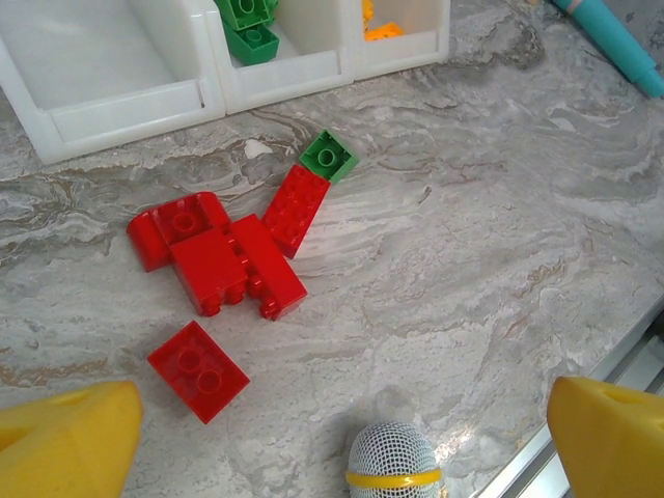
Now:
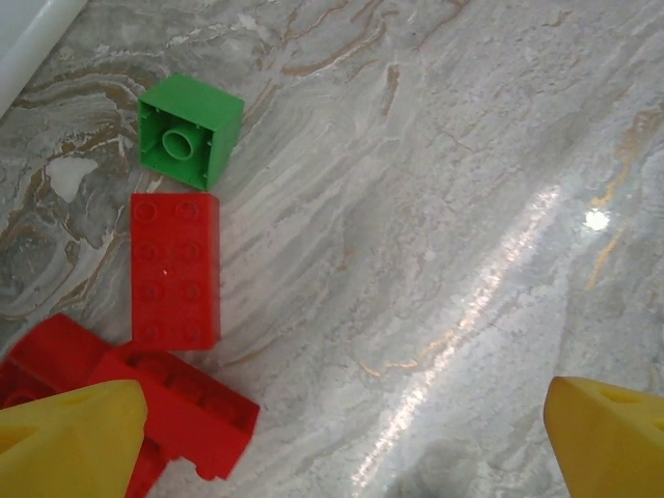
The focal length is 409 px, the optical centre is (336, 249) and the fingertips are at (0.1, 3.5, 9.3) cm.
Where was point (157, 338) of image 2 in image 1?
[275, 227]
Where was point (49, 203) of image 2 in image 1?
[238, 154]
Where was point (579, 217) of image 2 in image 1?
[504, 298]
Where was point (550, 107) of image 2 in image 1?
[499, 241]
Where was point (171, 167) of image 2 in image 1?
[313, 167]
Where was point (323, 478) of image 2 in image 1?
[315, 372]
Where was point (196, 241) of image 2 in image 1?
[316, 197]
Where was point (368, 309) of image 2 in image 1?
[380, 287]
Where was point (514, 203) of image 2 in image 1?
[472, 275]
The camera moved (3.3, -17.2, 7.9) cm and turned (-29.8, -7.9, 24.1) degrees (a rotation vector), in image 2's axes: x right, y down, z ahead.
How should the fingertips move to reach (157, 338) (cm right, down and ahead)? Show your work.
Match in image 1: (275, 227)
Lens distortion: small
With the camera's turn undone = (275, 227) rotated by (29.8, 7.9, -24.1) degrees = (272, 15)
Parallax in y = 15 - 338 = -323 px
Pixels from centre = 15 - 249 = -234 px
Depth = (focal length * move down - pixels from centre * move ahead) / parallax = (409 * (-17.2) - (-234) * 7.9) / (-323) = (-7034.8 - (-1848.6)) / (-323) = -5186.2 / (-323) = 16.1 cm
Right of the camera = (x - centre x) * depth / focal length = (157 - 336) * 16.1 / 409 = -7.0 cm
Down from the camera = (y - centre y) * depth / focal length = (338 - 249) * 16.1 / 409 = 3.5 cm
From the fingertips = (right, down, depth) - fingertips = (-7.0, 3.5, 16.1) - (0.1, 3.5, 9.3) = (-7.1, 0.0, 6.8) cm
Between the fingers? no
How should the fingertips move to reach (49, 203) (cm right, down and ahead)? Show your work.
Match in image 1: (238, 154)
Lens distortion: small
With the camera's turn undone = (238, 154) rotated by (29.8, 7.9, -24.1) degrees = (188, -56)
Parallax in y = -56 - 203 = -259 px
Pixels from centre = -56 - 249 = -305 px
Depth = (focal length * move down - pixels from centre * move ahead) / parallax = (409 * (-17.2) - (-305) * 7.9) / (-259) = (-7034.8 - (-2409.5)) / (-259) = -4625.3 / (-259) = 17.9 cm
Right of the camera: about -12.8 cm
Down from the camera: about -2.0 cm
From the fingertips = (right, down, depth) - fingertips = (-12.8, -2.0, 17.9) - (0.1, 3.5, 9.3) = (-12.9, -5.5, 8.6) cm
Between the fingers? no
